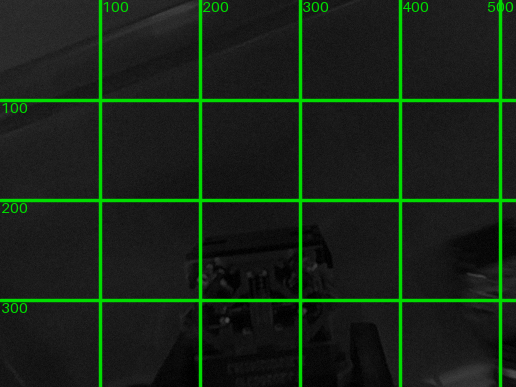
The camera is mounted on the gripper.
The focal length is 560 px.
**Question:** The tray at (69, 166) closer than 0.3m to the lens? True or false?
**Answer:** True.

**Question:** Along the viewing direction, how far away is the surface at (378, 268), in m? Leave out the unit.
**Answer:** 0.260

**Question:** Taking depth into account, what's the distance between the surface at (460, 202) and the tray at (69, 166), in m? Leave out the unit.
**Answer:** 0.170

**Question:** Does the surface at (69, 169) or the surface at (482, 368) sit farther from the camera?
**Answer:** surface at (482, 368)

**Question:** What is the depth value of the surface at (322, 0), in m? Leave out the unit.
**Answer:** 0.205

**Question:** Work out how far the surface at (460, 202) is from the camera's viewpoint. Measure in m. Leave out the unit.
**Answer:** 0.244

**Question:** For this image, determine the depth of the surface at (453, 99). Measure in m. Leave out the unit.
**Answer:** 0.222

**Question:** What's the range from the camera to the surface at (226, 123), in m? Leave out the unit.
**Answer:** 0.228

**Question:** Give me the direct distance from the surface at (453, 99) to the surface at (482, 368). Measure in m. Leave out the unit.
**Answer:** 0.149

